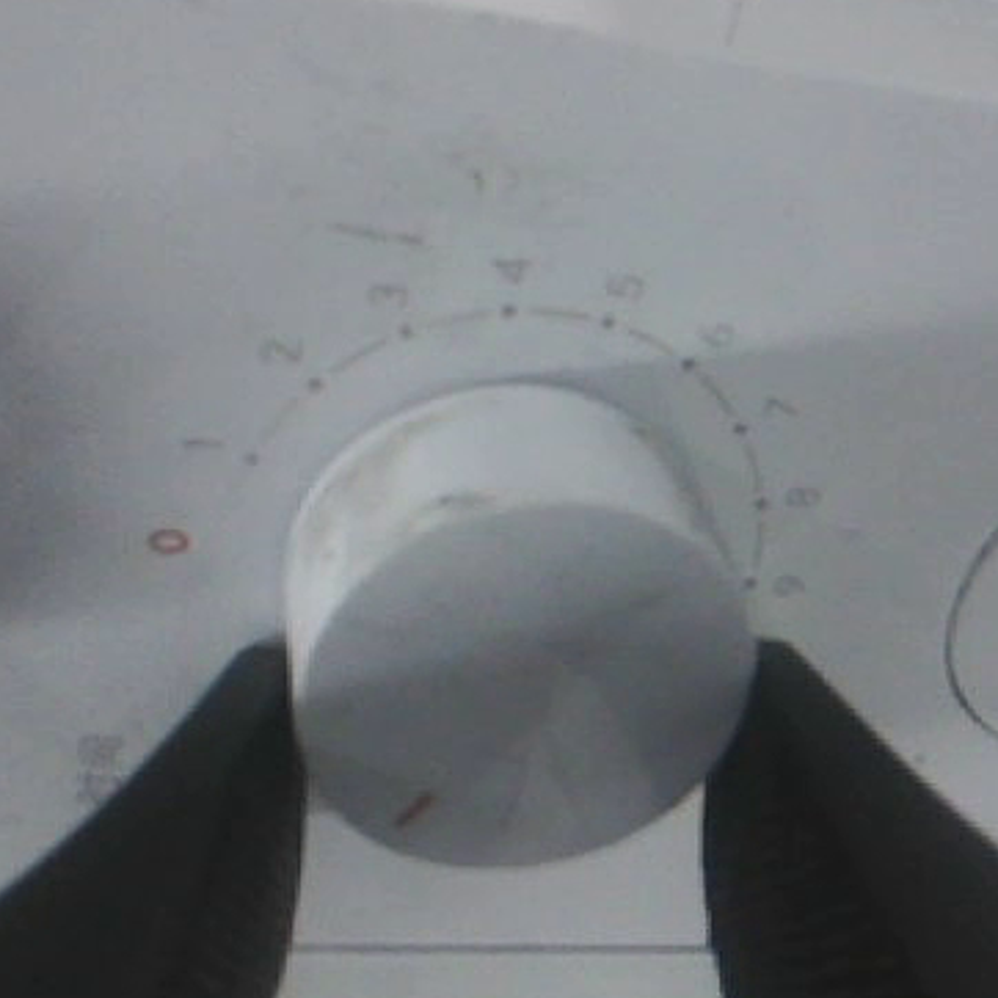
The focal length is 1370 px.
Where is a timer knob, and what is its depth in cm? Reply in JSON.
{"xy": [525, 583], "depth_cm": 10.2}
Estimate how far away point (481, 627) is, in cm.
10.3
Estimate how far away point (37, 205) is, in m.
0.10
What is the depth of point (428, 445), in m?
0.11
